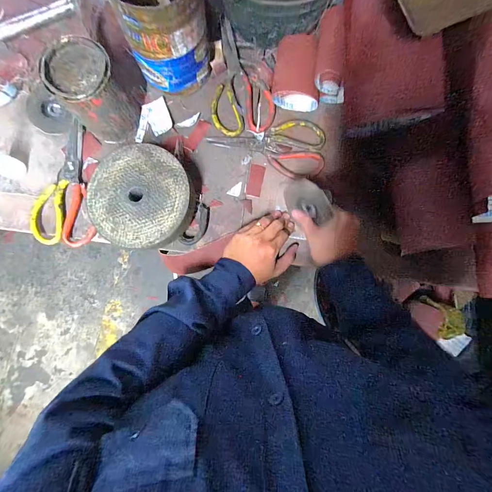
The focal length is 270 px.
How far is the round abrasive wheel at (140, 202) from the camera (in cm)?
44.7
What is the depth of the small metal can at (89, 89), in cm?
41.7
